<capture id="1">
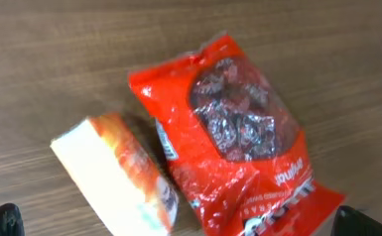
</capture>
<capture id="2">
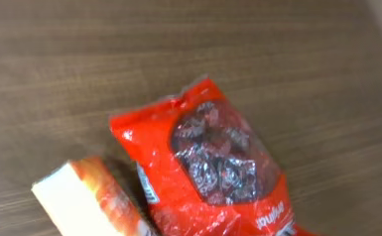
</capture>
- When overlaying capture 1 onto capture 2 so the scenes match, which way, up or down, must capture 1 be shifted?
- down
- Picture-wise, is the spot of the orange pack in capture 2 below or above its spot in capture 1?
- below
